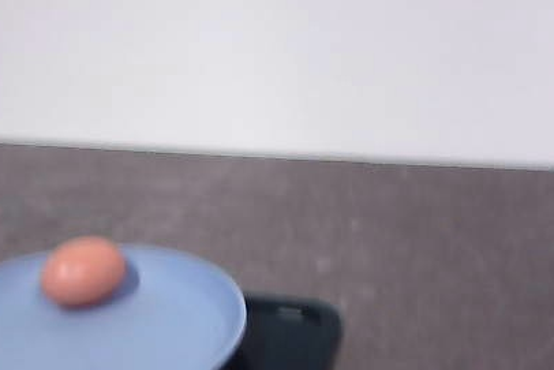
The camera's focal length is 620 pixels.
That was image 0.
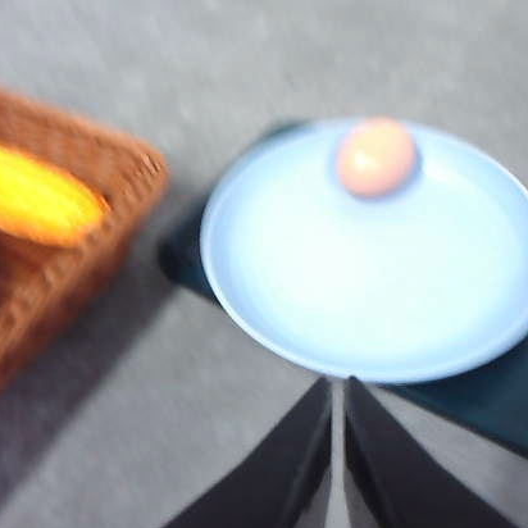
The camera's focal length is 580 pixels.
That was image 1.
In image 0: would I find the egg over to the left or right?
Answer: Left
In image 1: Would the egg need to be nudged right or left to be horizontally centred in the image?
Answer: Left
